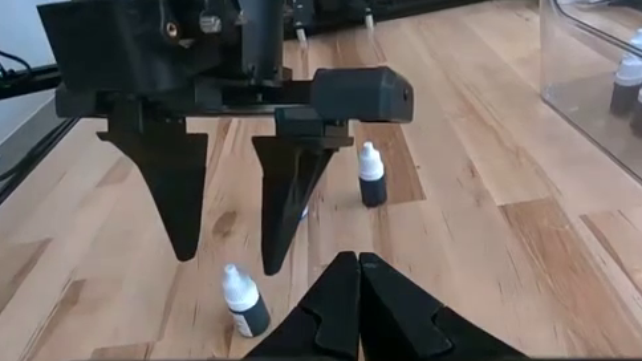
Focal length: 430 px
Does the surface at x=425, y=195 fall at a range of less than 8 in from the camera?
No.
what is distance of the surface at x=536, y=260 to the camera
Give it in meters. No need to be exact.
Around 0.25 m.
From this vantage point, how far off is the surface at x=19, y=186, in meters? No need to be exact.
Around 0.45 m.
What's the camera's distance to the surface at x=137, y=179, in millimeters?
Around 421 mm.
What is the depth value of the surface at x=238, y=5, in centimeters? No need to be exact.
Around 19 cm.
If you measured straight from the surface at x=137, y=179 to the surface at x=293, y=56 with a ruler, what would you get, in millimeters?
Around 306 mm.
